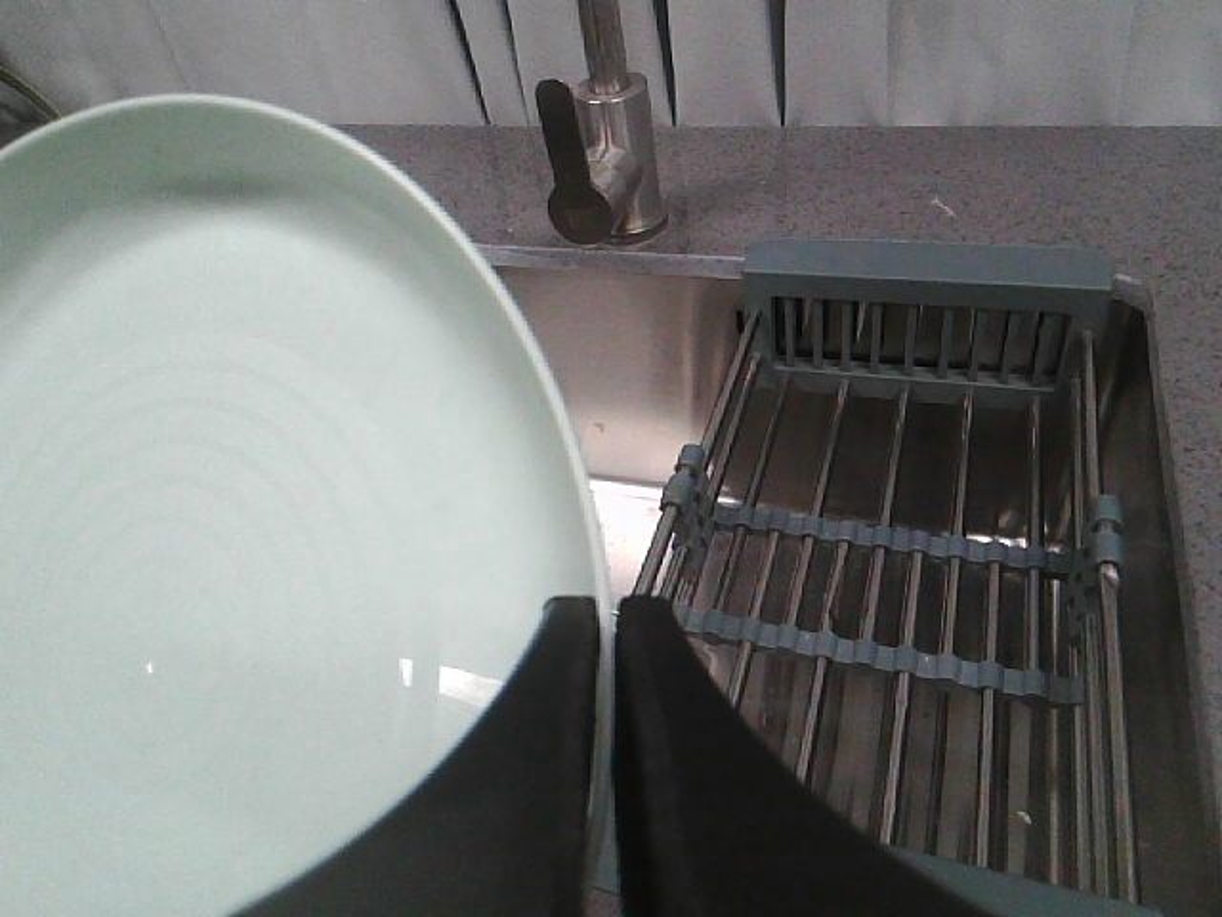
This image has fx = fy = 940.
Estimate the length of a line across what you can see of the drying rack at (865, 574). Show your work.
Actual span ≈ 19.4 cm
Endpoints: (636, 583), (1119, 565)
Apparent span = sqrt((1119 - 636)^2 + (583 - 565)^2) = 483 px
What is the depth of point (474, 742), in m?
0.082
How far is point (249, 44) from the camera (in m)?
0.806
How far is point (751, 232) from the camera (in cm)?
59.6
